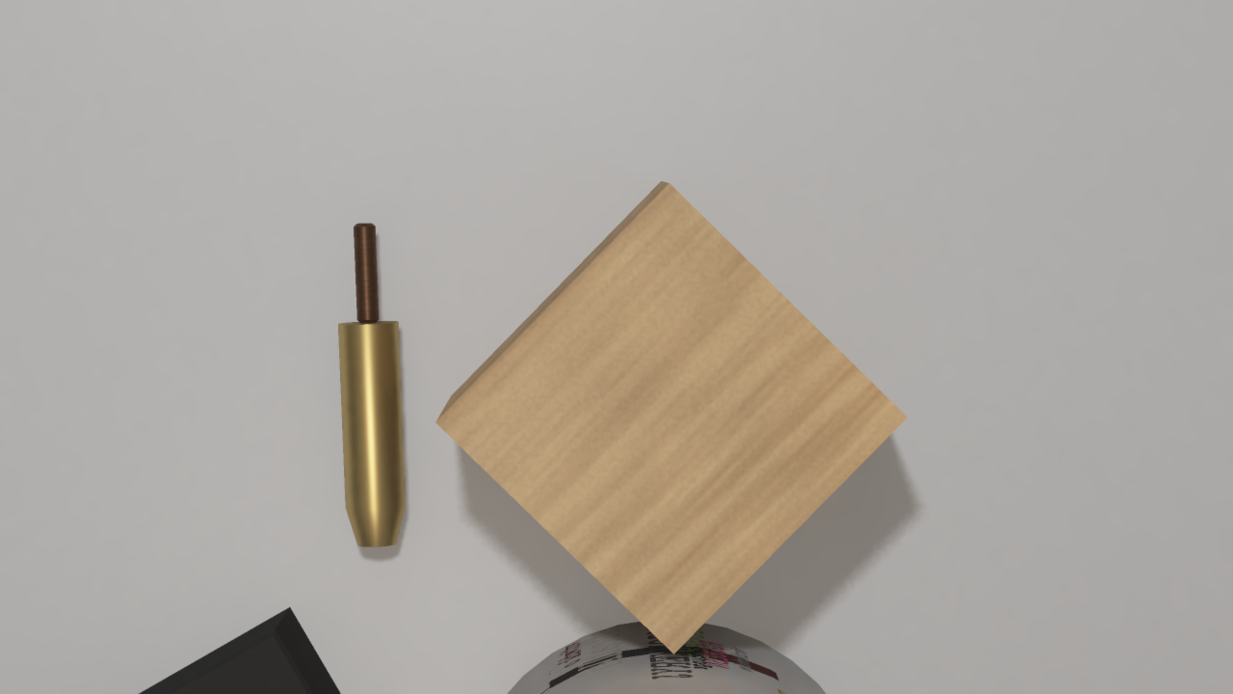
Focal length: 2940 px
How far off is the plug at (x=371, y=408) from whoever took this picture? roughly 0.527 m
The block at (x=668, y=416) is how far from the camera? roughly 0.484 m
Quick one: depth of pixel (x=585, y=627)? roughly 0.541 m
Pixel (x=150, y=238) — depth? roughly 0.536 m
